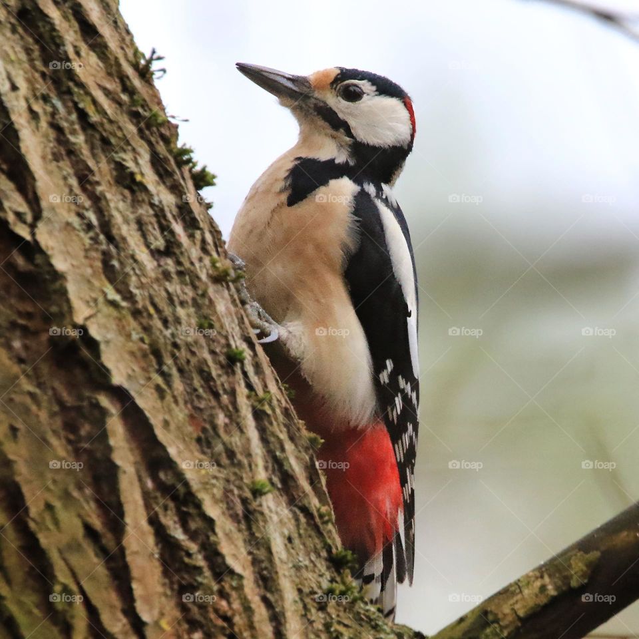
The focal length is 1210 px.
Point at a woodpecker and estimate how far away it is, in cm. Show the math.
Location: (344, 303)
Endpoints: (320, 71), (392, 618)
Apparent span = sqrt((392 - 320)**2 + (618 - 71)**2) = 552 px
Actual span ~ 20.5 cm
Depth = focal length * actual span / apparent span = 1210 * 20.5 / 552 = 44.9 cm
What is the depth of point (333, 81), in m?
0.504
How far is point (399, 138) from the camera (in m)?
0.515
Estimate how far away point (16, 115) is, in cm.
29.0
